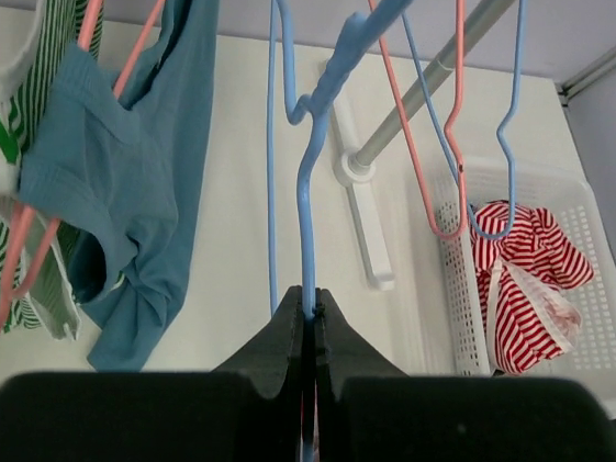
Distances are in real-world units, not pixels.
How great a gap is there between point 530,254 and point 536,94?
0.439 metres

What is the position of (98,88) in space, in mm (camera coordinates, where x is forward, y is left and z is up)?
(184, 89, 61)

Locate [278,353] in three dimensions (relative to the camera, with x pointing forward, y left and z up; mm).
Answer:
(86, 6, -25)

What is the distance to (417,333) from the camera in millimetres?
601

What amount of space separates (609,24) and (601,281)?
1.564ft

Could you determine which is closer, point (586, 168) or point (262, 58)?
point (262, 58)

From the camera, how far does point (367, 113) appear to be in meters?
0.699

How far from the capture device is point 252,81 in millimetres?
649

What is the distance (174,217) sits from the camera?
0.409 metres

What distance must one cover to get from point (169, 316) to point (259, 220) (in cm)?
17.0

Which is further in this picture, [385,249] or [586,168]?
[586,168]

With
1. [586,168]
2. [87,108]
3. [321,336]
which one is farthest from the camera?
[586,168]

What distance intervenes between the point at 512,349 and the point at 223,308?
36.7cm

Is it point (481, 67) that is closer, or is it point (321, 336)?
point (321, 336)

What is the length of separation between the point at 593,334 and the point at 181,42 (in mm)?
671

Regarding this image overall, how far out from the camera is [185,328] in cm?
50.8

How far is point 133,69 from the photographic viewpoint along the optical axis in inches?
10.72

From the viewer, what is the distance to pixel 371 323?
58.4cm

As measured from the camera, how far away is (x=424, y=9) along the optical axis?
26.21 inches

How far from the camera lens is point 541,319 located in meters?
0.530

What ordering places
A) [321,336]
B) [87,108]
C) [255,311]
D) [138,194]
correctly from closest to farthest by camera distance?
[321,336]
[87,108]
[138,194]
[255,311]

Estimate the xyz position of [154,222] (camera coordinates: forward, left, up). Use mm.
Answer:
(385, 137, 8)
